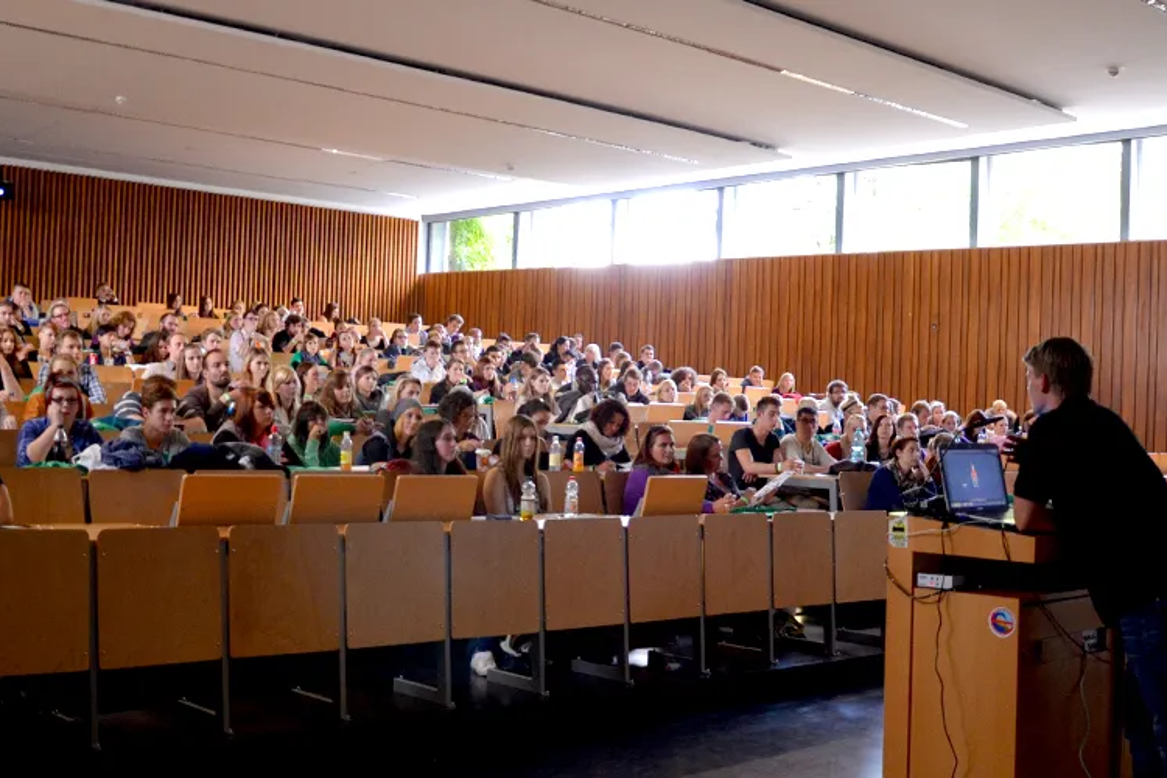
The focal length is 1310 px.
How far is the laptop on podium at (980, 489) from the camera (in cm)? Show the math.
Endpoints: (975, 445), (975, 521)
Real size: about 25.0 cm
Size in pixels = 521 - 445 = 76 px
Depth = focal length * real size / size in pixels = 1310 * 25.0 / 76 = 430.9 cm
